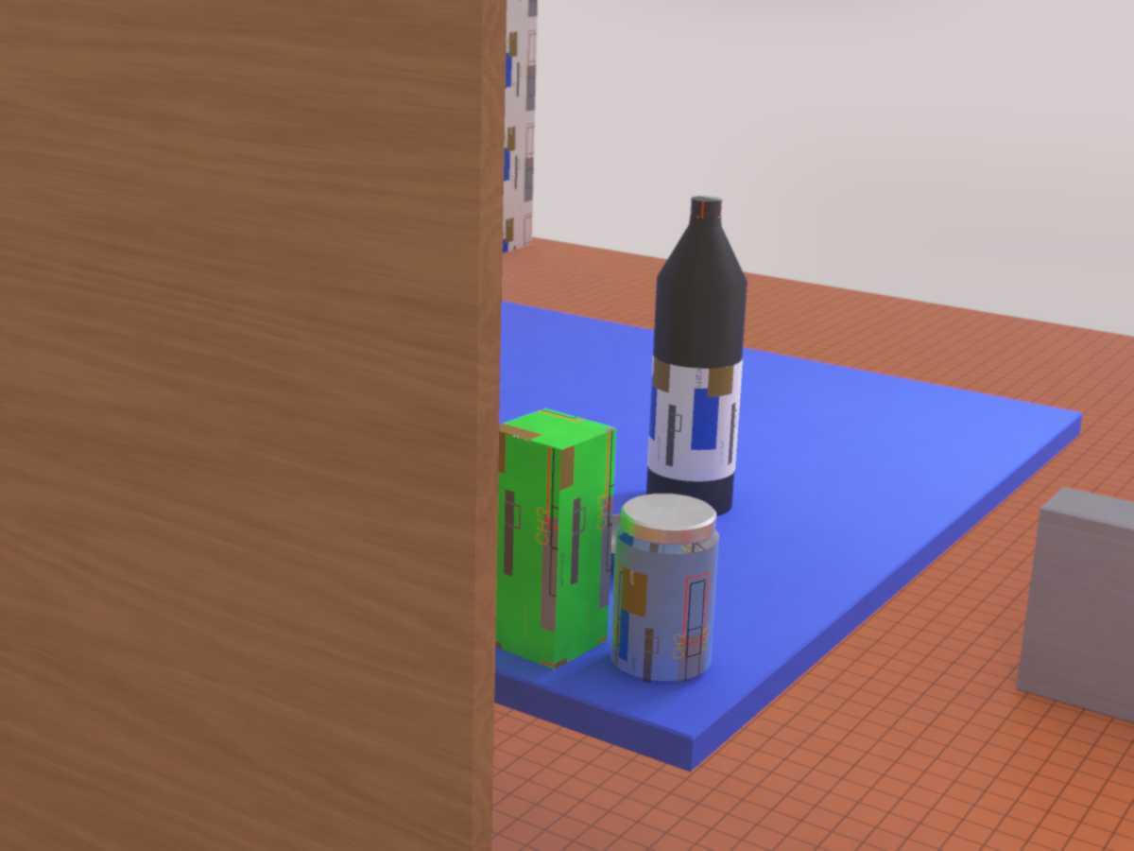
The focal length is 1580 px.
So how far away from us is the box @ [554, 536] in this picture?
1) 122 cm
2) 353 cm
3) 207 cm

1

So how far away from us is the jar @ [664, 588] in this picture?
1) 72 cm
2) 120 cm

2

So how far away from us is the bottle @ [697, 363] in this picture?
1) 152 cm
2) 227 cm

1

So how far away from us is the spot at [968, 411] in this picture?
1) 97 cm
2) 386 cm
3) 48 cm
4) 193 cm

4

